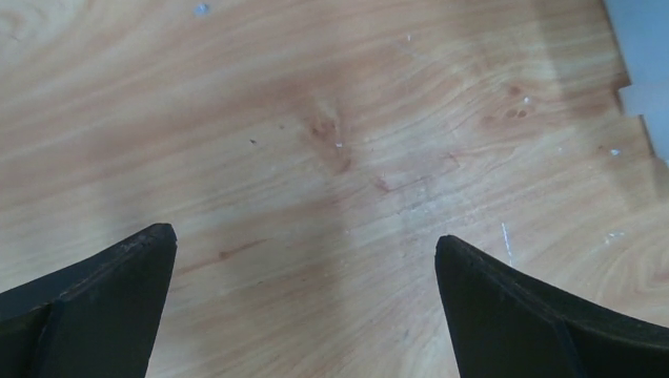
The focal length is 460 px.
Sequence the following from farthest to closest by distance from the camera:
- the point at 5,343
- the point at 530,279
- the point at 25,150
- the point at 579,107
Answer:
the point at 579,107
the point at 25,150
the point at 530,279
the point at 5,343

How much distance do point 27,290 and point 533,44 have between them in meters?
0.224

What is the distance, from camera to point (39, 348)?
7.4 centimetres

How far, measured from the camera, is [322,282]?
202 millimetres

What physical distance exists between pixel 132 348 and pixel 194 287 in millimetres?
79

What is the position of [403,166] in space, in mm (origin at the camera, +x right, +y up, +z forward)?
(31, 10, 209)

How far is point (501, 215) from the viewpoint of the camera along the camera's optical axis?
21.6 cm

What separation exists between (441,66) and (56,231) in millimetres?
185

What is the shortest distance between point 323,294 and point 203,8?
0.449 ft

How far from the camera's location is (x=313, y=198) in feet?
0.662

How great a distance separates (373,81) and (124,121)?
111 millimetres

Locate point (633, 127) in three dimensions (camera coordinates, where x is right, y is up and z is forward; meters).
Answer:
(0.145, 0.030, 0.228)

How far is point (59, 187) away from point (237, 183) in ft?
0.246

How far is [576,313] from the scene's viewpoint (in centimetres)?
8.7

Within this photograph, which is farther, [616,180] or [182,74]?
[616,180]

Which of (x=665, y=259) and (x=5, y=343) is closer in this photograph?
(x=5, y=343)

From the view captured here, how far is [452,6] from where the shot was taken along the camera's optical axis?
21.4 centimetres

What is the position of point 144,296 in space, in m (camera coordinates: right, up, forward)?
(-0.052, -0.030, 0.122)

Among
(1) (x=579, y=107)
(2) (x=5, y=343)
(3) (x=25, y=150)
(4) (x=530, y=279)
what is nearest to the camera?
(2) (x=5, y=343)

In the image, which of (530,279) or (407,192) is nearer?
(530,279)

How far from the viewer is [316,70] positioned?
203 mm

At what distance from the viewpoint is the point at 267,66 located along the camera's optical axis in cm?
20.0

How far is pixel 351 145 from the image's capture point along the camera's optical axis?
0.205 metres
